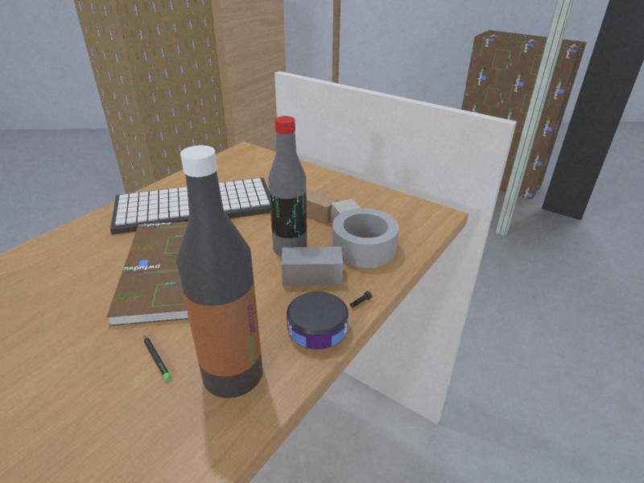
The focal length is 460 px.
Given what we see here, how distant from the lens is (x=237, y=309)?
48.4cm

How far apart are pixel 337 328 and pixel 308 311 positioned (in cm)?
4.8

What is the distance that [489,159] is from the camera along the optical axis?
38.77 inches

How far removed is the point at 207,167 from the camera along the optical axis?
0.409m

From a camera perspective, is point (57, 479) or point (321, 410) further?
point (321, 410)

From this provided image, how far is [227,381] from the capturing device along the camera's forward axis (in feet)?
1.765

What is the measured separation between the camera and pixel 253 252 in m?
0.797

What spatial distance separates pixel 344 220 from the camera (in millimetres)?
792

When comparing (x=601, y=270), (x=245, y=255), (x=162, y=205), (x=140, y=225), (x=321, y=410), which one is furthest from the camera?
(x=601, y=270)

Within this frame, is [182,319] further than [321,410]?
No

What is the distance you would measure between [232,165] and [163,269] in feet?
1.353

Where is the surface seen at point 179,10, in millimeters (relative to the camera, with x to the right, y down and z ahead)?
(-570, -924, 1843)

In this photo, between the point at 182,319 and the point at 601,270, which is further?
the point at 601,270

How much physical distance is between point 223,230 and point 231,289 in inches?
2.43

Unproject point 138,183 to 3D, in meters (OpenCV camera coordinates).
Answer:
(-0.845, -0.266, 2.132)

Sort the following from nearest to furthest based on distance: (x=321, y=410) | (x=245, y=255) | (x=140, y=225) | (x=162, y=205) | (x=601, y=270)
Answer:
(x=245, y=255) < (x=140, y=225) < (x=162, y=205) < (x=321, y=410) < (x=601, y=270)

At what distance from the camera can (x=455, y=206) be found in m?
1.086

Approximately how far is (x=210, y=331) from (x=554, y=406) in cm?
147.4

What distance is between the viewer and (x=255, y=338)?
533 mm

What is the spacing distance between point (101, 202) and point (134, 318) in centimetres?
226.2

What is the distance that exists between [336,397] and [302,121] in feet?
3.047

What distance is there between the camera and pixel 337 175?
3.394 feet

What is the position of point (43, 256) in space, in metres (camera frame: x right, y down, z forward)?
(-0.473, 0.025, 0.783)
